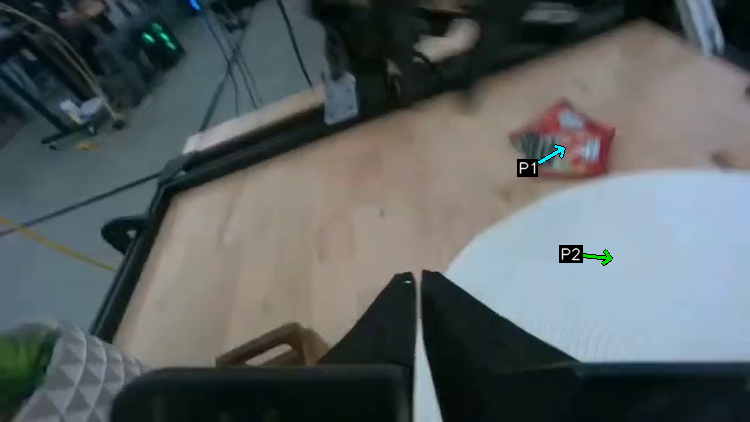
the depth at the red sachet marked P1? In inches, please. Around 14.6 in.
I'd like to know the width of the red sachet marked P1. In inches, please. Around 3.9 in.
